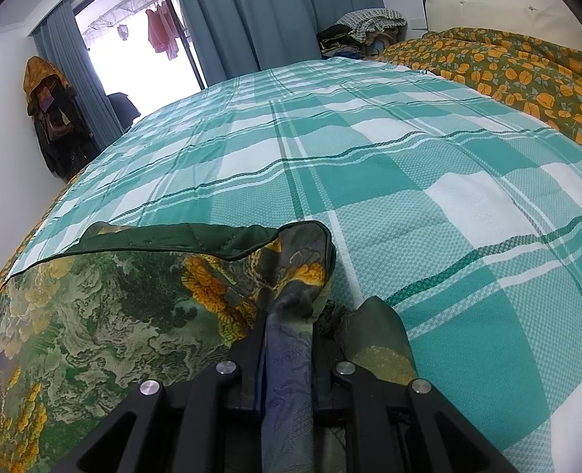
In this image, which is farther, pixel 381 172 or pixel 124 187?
pixel 124 187

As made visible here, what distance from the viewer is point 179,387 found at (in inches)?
2.35

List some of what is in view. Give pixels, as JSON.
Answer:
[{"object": "orange-flowered quilt", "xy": [531, 66]}]

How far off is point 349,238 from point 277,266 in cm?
5.2

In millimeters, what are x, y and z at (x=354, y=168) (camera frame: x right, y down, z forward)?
(56, -61, 213)

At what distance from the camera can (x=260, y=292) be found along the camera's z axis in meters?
0.116

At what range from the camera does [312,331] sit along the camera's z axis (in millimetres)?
88

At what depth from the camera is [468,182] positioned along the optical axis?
16.0 centimetres

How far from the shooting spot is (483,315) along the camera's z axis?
0.282 feet

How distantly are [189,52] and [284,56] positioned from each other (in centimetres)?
91.3

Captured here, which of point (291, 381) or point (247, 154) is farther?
point (247, 154)

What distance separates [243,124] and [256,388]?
1.444 feet

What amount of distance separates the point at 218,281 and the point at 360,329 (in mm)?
69

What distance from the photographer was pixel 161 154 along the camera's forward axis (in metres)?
0.420

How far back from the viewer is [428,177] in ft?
0.580

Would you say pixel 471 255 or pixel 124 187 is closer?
pixel 471 255

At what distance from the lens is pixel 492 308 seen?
3.39 inches

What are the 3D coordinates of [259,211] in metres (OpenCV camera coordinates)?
(-0.025, -0.020, 0.197)
